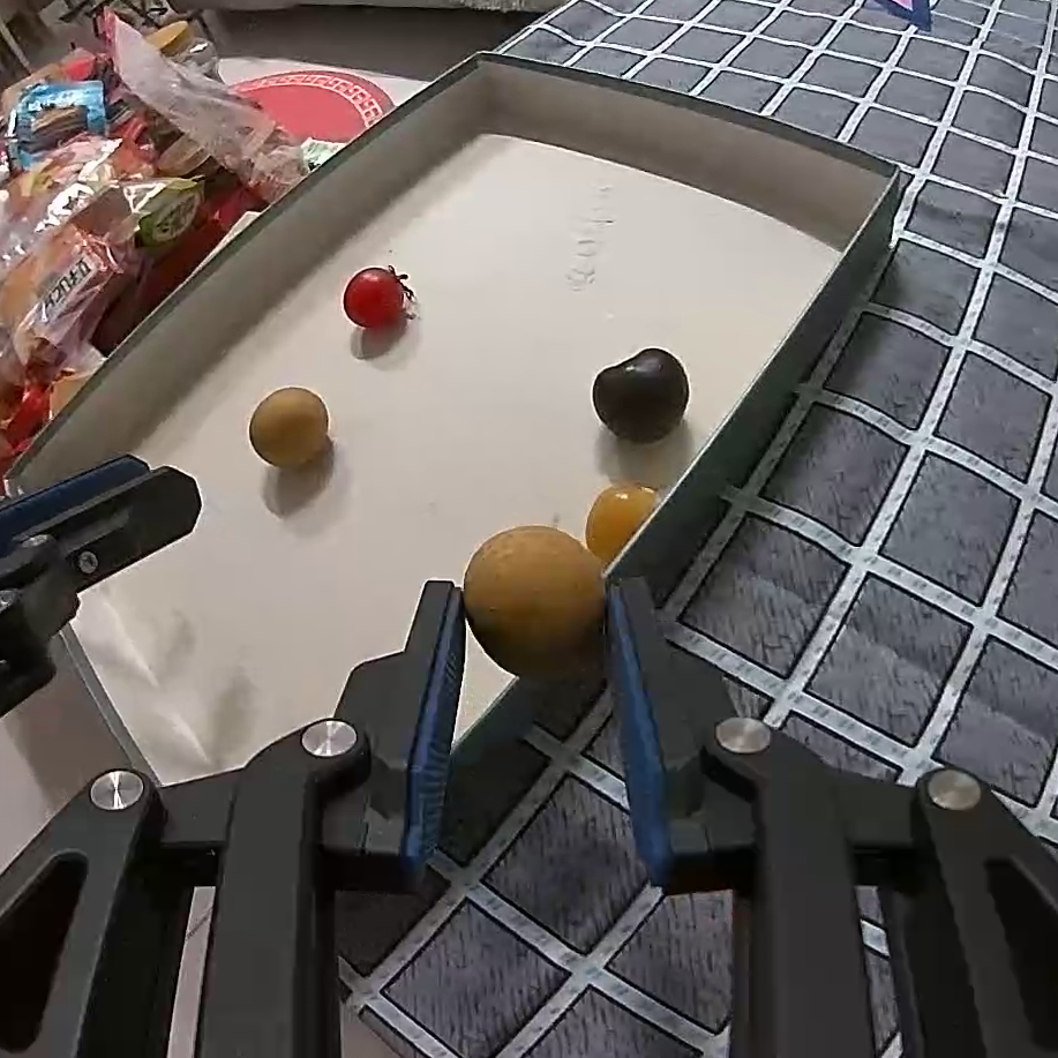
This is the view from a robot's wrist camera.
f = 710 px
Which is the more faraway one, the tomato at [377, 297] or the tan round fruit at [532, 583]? tomato
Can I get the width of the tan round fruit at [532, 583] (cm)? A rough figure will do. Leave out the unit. 2
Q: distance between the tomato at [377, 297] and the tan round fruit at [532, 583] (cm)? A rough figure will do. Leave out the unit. 16
